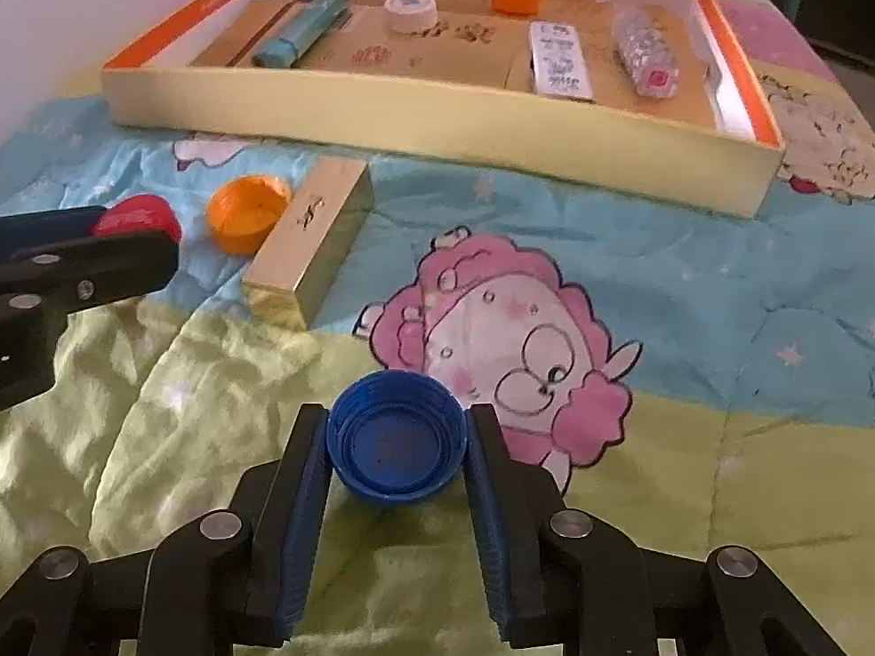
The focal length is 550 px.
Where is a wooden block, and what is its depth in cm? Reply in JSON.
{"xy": [289, 276], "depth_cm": 15.0}
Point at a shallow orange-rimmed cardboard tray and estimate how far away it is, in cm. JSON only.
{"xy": [719, 164], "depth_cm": 16.8}
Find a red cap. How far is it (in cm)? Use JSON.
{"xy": [141, 212], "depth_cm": 16.3}
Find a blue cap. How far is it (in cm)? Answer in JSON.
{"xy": [393, 429], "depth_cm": 11.6}
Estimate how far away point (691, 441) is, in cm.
12.6
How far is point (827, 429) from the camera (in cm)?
12.1
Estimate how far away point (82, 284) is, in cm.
12.1
